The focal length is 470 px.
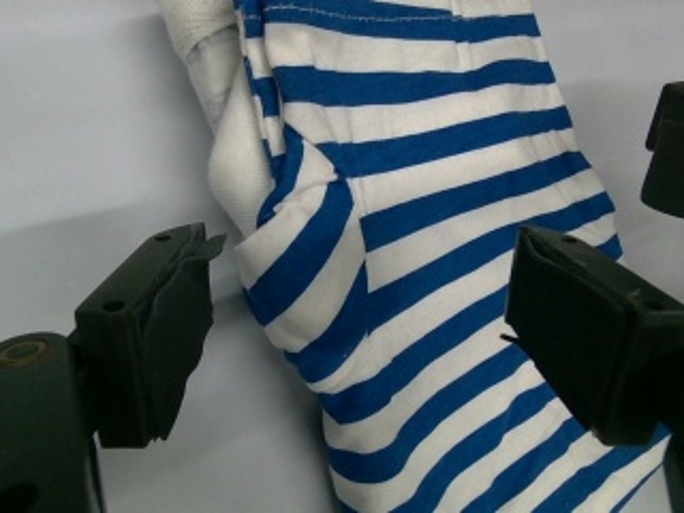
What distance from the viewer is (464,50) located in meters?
0.152

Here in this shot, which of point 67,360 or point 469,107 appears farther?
point 469,107

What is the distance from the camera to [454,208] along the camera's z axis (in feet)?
0.478

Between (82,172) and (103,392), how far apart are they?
6.7 centimetres

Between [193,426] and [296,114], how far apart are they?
0.082 metres

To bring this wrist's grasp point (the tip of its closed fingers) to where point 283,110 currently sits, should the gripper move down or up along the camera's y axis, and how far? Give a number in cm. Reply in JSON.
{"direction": "up", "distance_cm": 3.5}

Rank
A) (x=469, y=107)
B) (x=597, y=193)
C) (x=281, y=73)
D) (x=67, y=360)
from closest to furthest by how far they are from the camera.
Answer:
(x=67, y=360) → (x=281, y=73) → (x=469, y=107) → (x=597, y=193)

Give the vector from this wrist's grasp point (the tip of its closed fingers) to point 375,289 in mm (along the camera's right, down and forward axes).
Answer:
(1, 6, 4)

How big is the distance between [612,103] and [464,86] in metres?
0.121

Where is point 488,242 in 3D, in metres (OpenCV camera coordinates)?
(0.048, -0.005, 0.152)

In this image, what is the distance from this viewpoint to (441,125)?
14.2 centimetres

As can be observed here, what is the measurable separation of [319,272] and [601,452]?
0.452 ft

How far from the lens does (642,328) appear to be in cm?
6.8

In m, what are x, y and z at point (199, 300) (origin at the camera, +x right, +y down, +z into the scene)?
(-0.028, 0.009, 0.091)

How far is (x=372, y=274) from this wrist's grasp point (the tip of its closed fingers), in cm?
0.6

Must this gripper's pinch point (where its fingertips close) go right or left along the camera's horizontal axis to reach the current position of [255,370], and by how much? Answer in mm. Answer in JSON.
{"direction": "left", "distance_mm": 31}

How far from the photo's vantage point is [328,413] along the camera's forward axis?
11.7 centimetres

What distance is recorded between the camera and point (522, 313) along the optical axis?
3.75 inches

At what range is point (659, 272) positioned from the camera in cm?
22.7

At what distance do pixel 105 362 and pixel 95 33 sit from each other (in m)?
0.094

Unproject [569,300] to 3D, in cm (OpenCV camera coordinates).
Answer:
(4.0, 0.8, 8.2)

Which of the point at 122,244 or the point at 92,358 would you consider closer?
the point at 92,358

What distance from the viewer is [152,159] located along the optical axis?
0.121m

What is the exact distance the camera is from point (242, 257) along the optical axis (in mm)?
102

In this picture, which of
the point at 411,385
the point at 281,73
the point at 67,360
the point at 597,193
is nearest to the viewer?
the point at 67,360

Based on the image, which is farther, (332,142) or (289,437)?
(289,437)

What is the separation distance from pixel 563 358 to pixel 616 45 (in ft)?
0.712
